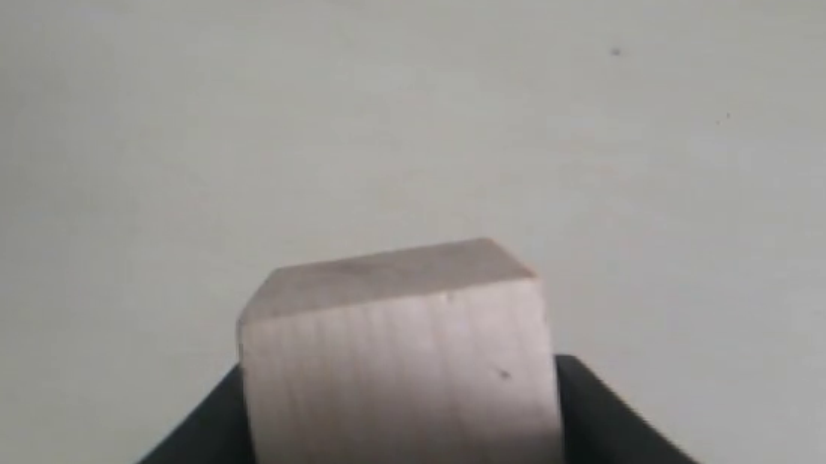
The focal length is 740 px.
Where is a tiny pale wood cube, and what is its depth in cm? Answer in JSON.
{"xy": [404, 407], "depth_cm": 9.5}
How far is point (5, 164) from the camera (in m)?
0.268
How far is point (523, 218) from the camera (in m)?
0.254
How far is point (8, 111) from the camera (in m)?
0.269
